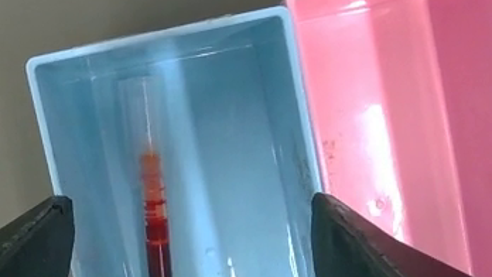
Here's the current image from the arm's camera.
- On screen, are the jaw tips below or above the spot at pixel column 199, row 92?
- Below.
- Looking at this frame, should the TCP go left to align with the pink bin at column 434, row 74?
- No.
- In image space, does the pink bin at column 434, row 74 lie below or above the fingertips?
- Above.
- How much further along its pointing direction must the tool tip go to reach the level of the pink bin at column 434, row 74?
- 0.081 m.
